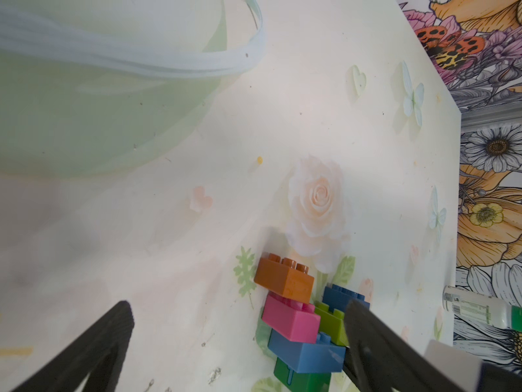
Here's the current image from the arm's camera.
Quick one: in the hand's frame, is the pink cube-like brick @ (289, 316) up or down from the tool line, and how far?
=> The gripper's vertical error to the pink cube-like brick @ (289, 316), expressed in its own frame, is 6.5 cm down.
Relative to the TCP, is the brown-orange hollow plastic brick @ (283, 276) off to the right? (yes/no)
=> yes
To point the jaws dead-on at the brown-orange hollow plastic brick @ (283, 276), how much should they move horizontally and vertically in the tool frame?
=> It's 3.1 cm to the right and 3.6 cm down in the gripper's frame.
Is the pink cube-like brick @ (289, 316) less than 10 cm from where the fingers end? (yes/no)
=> yes
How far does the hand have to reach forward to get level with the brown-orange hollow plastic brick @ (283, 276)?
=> 5.2 cm ahead.
